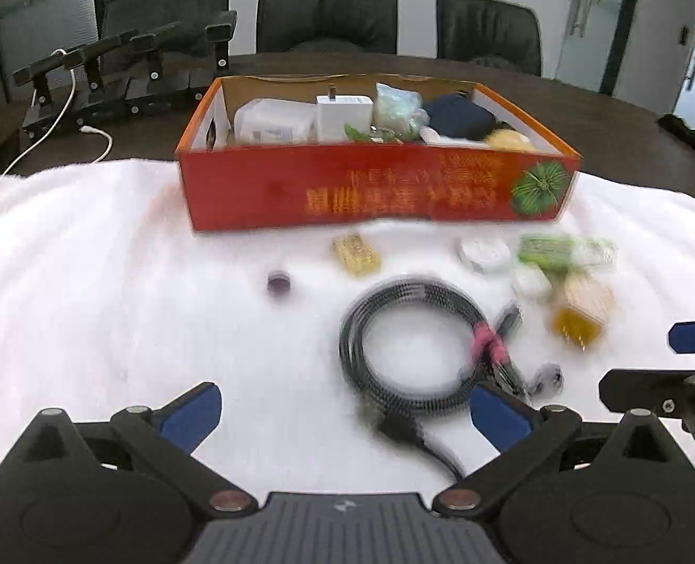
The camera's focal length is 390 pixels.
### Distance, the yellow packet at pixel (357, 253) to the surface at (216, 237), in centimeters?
10.8 cm

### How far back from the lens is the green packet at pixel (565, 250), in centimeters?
The camera is 24.5 cm from the green packet at pixel (565, 250).

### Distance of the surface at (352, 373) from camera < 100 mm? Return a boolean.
false

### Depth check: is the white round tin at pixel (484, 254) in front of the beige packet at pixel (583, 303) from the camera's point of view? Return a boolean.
false

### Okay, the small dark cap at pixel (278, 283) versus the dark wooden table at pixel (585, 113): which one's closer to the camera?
Going with the small dark cap.

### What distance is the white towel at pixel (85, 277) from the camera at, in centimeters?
Maybe 24.7 cm.

